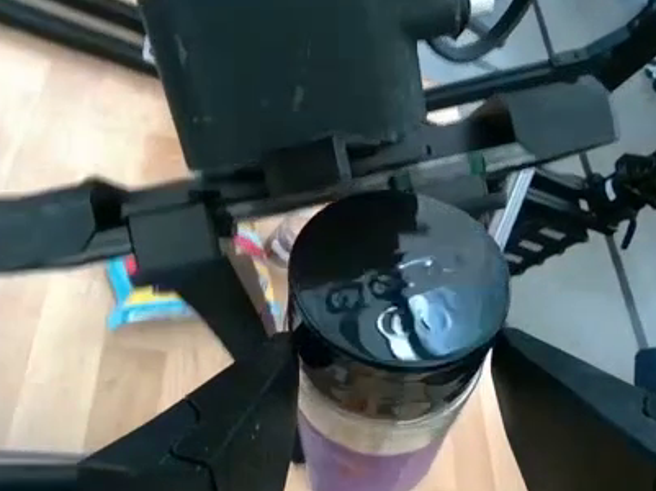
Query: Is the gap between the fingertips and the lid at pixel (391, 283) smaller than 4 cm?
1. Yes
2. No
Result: 1
